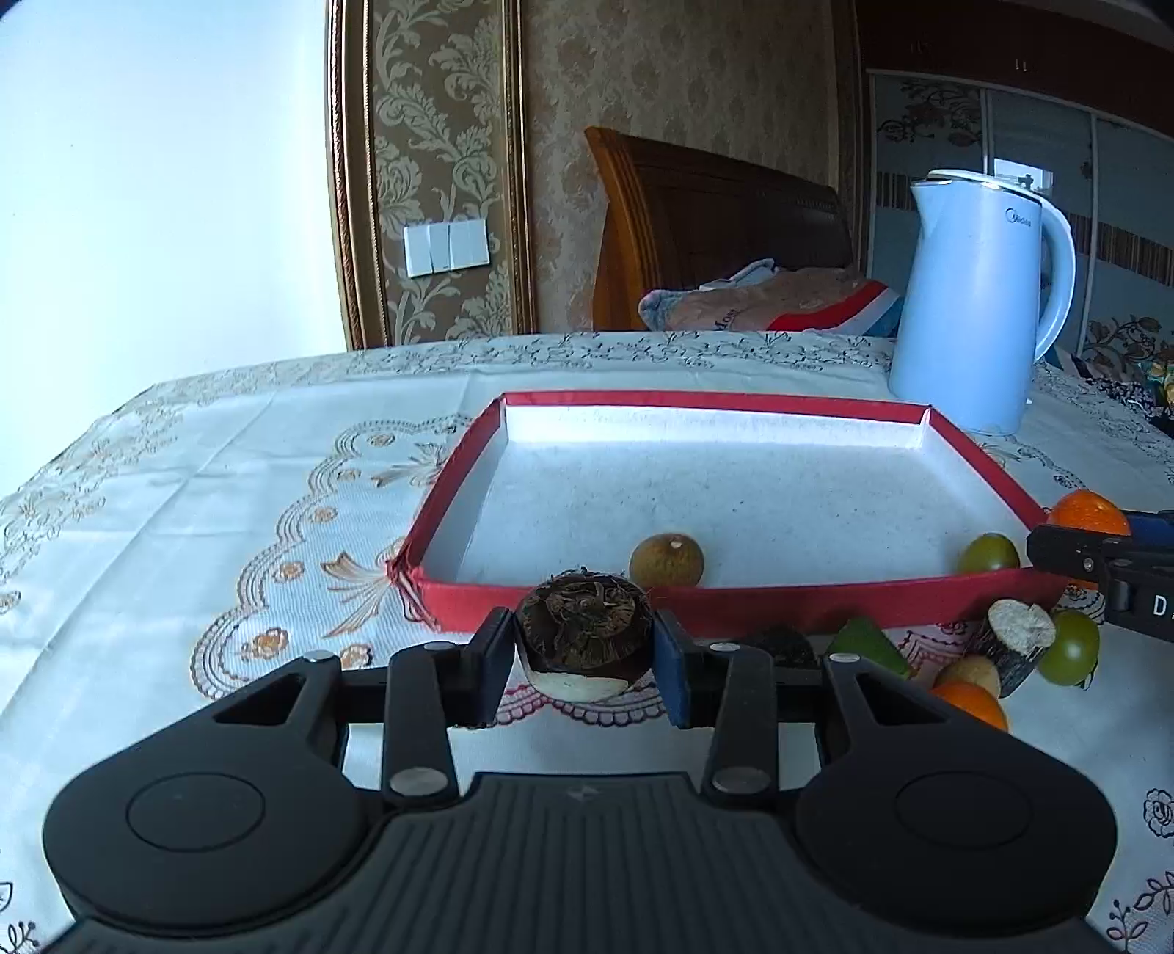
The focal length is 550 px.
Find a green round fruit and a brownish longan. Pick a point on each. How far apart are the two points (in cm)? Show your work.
Green round fruit: pixel (987, 554), depth: about 20.2 cm
Brownish longan: pixel (665, 560), depth: about 21.9 cm
Gap across the image: about 15.4 cm
Depth gap = 21.9 - 20.2 = 1.7 cm
Total distance = sqrt(gap across the image^2 + depth gap^2) = sqrt(15.4^2 + 1.7^2) = 15.5 cm
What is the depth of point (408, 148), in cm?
76.8
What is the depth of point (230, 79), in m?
0.531
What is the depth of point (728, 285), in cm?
138.2
